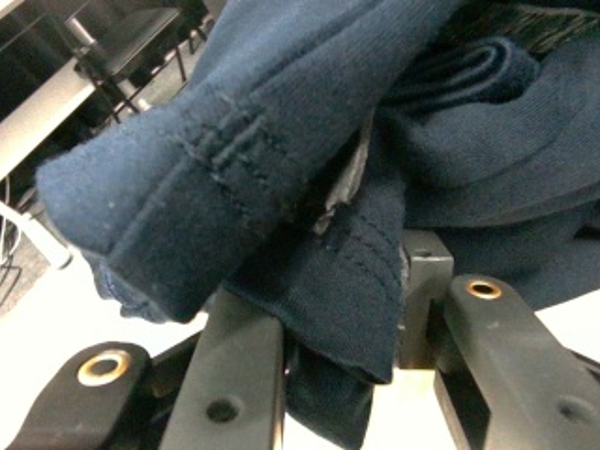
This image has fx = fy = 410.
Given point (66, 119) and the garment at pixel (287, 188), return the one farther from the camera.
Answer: Farther: point (66, 119)
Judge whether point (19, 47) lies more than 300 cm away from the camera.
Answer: No.
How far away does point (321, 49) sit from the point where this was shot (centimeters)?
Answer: I'd say 6.5 cm.
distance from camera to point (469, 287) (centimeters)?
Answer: I'd say 7.8 cm.
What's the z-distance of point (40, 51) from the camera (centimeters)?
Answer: Depth: 174.4 cm.
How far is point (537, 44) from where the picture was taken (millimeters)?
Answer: Looks like 91 mm.
